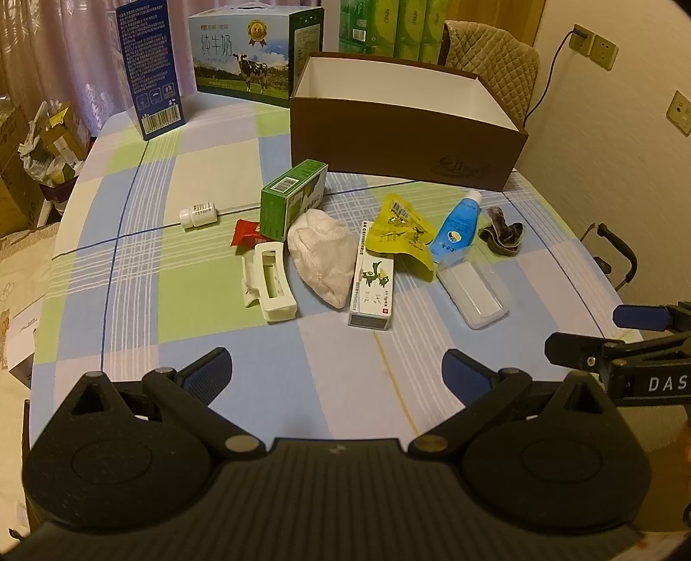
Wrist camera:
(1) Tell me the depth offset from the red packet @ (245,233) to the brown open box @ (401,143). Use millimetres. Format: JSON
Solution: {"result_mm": 57}
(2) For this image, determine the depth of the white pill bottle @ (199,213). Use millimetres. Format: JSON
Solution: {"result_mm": 372}
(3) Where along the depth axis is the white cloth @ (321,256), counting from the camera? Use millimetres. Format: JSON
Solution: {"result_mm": 295}
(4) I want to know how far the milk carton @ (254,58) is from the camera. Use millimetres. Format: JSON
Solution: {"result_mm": 511}
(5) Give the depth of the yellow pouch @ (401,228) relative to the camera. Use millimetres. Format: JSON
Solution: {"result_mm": 359}
